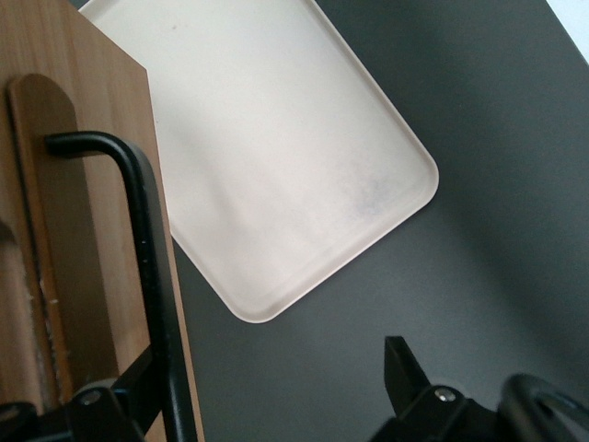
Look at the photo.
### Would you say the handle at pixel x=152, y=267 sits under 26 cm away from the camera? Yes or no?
yes

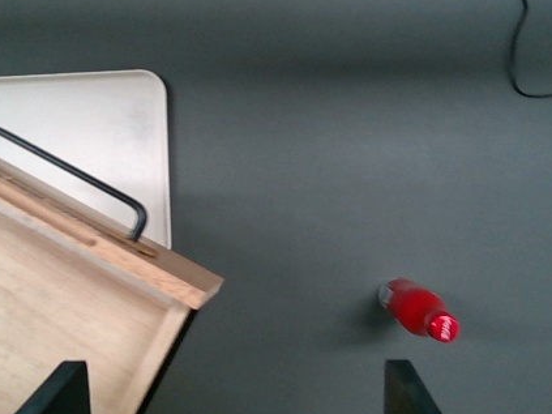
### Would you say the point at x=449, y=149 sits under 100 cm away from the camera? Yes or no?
yes

